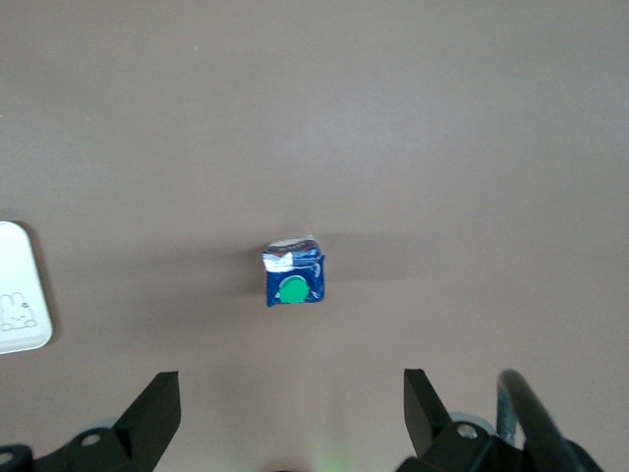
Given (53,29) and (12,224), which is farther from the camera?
(12,224)

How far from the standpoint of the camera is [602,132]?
624 millimetres

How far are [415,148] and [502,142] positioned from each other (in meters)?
0.146

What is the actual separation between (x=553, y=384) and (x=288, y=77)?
0.720 meters

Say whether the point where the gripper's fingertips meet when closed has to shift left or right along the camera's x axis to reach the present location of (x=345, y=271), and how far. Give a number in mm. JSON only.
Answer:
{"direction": "right", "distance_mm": 59}

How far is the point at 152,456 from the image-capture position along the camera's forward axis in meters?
0.122

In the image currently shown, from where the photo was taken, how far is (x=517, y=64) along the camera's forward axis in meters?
0.603

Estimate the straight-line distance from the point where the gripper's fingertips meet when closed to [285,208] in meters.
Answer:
0.480

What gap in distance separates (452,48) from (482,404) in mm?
623

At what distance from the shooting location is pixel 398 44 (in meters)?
0.593

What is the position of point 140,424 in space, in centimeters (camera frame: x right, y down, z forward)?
(-5.4, 5.7, 11.5)

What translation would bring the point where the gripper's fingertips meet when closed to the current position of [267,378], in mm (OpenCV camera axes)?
(-77, 191, 513)

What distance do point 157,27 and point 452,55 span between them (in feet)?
1.513

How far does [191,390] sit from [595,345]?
0.735m

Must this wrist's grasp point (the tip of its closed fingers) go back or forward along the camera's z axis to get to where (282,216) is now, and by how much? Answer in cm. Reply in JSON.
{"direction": "forward", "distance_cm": 46.8}

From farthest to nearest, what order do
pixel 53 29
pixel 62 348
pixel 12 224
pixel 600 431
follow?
pixel 600 431 → pixel 62 348 → pixel 12 224 → pixel 53 29

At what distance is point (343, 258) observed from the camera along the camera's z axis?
25.41 inches

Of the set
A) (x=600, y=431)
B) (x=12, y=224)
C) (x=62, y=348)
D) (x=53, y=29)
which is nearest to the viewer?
(x=53, y=29)

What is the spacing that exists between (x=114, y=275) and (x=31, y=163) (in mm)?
220

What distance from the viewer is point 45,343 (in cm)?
64.7

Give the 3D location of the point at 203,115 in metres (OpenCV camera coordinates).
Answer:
(-0.179, -0.194, 0.602)

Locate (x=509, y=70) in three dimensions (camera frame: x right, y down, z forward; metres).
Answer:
(0.309, -0.268, 0.604)

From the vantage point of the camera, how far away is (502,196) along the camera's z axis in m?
0.636

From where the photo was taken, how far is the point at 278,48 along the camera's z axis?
589 millimetres

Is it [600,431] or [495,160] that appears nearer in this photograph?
[495,160]

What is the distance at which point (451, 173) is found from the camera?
24.72 inches

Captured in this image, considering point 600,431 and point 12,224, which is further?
point 600,431
